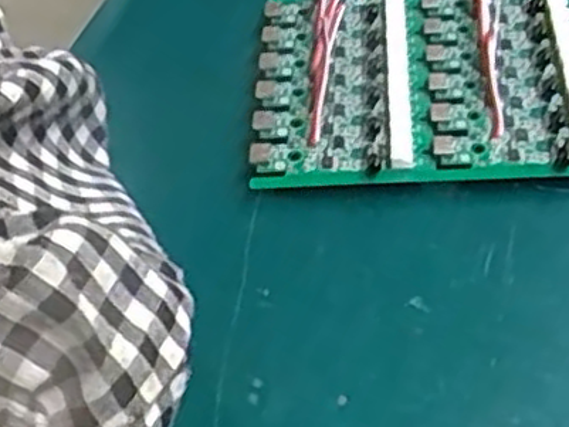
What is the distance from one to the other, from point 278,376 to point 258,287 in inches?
1.30

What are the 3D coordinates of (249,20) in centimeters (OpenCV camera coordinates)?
(-1.4, -7.9, 36.7)

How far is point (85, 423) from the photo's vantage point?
0.210 m

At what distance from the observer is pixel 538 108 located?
1.015ft

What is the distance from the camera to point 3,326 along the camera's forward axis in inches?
7.76

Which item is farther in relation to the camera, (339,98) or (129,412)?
(339,98)

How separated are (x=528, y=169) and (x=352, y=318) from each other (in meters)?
0.079

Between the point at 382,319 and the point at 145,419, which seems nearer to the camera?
the point at 145,419

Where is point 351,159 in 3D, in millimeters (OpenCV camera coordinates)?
(23, -18, 308)

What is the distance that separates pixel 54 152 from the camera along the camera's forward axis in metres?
0.299

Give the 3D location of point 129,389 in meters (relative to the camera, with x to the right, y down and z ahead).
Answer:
(-0.035, 0.040, 0.211)

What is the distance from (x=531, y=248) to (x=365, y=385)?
0.228 ft

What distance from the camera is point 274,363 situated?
10.65 inches

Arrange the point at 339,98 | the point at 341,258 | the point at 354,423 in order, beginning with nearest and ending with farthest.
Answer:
1. the point at 354,423
2. the point at 341,258
3. the point at 339,98

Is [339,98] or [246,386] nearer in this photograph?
[246,386]

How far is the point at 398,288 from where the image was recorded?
0.923 ft

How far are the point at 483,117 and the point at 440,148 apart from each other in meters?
0.021

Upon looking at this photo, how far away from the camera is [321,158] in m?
0.311

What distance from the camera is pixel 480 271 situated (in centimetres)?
28.0

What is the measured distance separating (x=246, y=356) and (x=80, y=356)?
7.8 cm

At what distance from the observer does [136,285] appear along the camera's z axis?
0.729 ft

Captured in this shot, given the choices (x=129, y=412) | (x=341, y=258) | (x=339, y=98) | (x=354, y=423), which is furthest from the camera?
(x=339, y=98)

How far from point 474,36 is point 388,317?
12.4 cm
